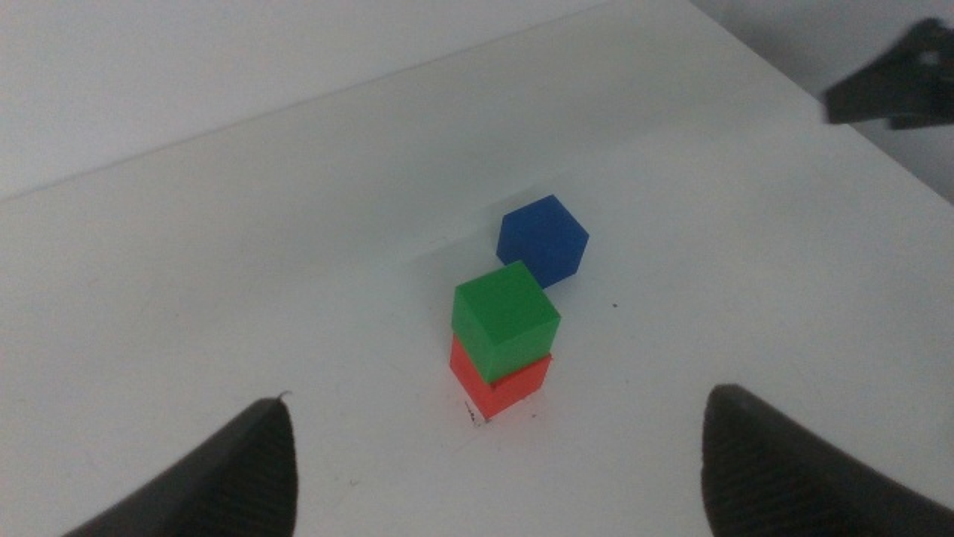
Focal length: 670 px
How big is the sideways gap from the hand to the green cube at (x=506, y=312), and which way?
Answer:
Right: 14 mm.
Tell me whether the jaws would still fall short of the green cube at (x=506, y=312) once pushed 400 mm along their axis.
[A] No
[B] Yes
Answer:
[A] No
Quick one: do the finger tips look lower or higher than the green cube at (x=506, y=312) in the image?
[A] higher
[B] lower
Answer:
[B] lower
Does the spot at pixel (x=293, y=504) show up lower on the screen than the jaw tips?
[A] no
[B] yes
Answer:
[B] yes
